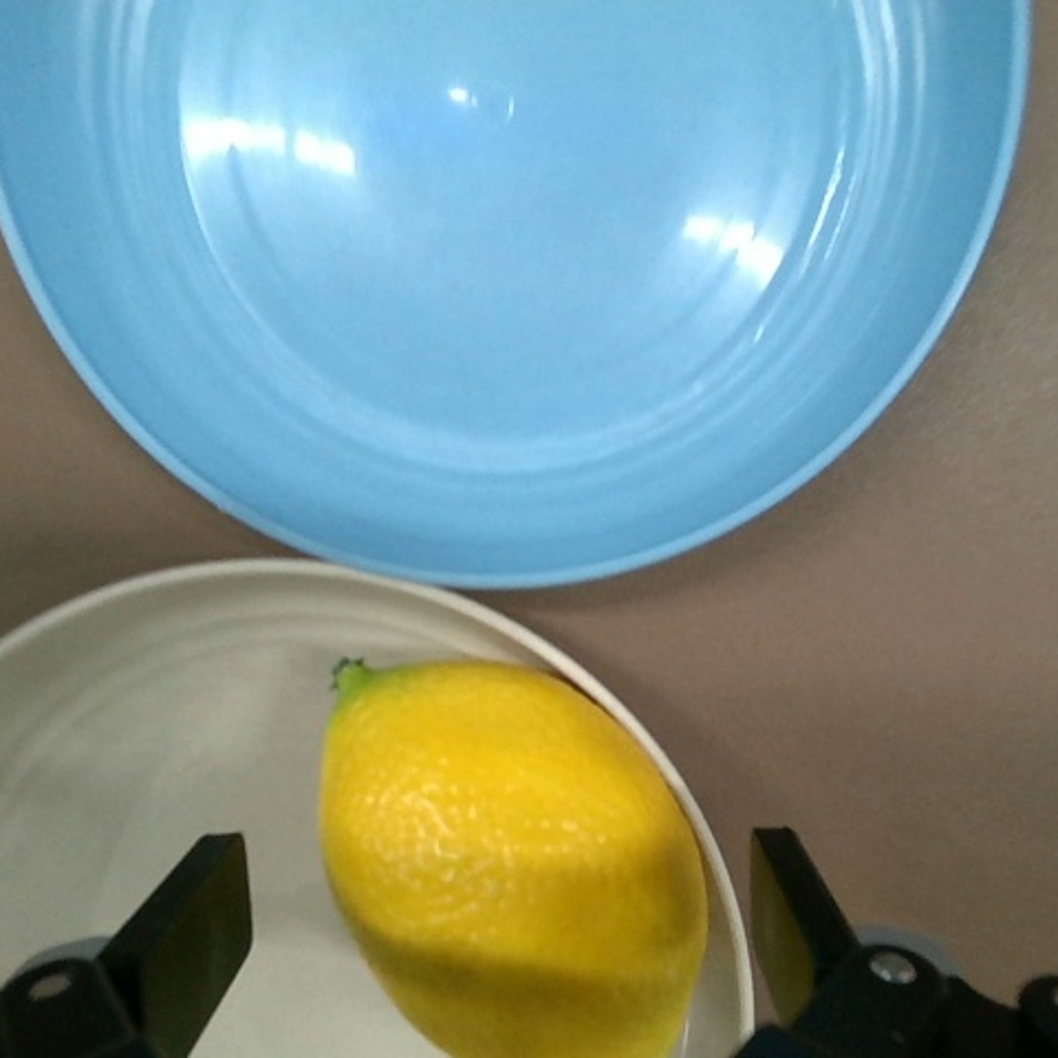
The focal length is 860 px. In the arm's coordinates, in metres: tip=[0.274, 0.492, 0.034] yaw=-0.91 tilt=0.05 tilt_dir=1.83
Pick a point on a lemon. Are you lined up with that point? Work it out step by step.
Lemon: at (512, 867)
Going straight down, the gripper lands at: (502, 842)
Error right in the picture: about 0.004 m
Error up in the picture: about 0.005 m, ignoring height (the point only appears below the landing spot because of the viewpoint)
Picture right, in the arm's axes = (cos(yaw), sin(yaw)) = (cos(-0.91), sin(-0.91)) = (0.614, -0.790)
Picture up, in the arm's axes = (-sin(yaw), cos(yaw)) = (0.790, 0.614)
Move = error right * picture right + error up * picture up = 0.004 * (0.614, -0.790) + 0.005 * (0.790, 0.614) = (0.006, 0.000) m
Target = tip + move = (0.274, 0.492) + (0.006, 0.000) = (0.280, 0.492) m
Length of the move = sqrt(0.006^2 + 0.000^2) = 0.006 m
Lined up (within 0.02 m)? 0.006 < 0.02, so yes
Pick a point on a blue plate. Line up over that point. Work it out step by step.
Blue plate: at (488, 265)
Going straight down, the gripper lands at: (502, 842)
Error right in the picture: about -0.004 m
Error up in the picture: about 0.116 m
Picture right, in the arm's axes = (cos(yaw), sin(yaw)) = (cos(-0.91), sin(-0.91)) = (0.614, -0.790)
Picture up, in the arm's axes = (-sin(yaw), cos(yaw)) = (0.790, 0.614)
Move = error right * picture right + error up * picture up = -0.004 * (0.614, -0.790) + 0.116 * (0.790, 0.614) = (0.089, 0.074) m
Target = tip + move = (0.274, 0.492) + (0.089, 0.074) = (0.363, 0.566) m
Length of the move = sqrt(0.089^2 + 0.074^2) = 0.116 m
Lined up before the move (within 0.02 m)? 0.116 >= 0.02, so no
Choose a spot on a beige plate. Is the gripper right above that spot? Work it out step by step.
Beige plate: at (47, 761)
Going straight down, the gripper lands at: (502, 842)
Error right in the picture: about -0.104 m
Error up in the picture: about 0.008 m
Picture right, in the arm's axes = (cos(yaw), sin(yaw)) = (cos(-0.91), sin(-0.91)) = (0.614, -0.790)
Picture up, in the arm's axes = (-sin(yaw), cos(yaw)) = (0.790, 0.614)
Move = error right * picture right + error up * picture up = -0.104 * (0.614, -0.790) + 0.008 * (0.790, 0.614) = (-0.058, 0.087) m
Target = tip + move = (0.274, 0.492) + (-0.058, 0.087) = (0.216, 0.579) m
Length of the move = sqrt((-0.058)^2 + 0.087^2) = 0.105 m
Lined up (within 0.02 m)? 0.105 >= 0.02, so no
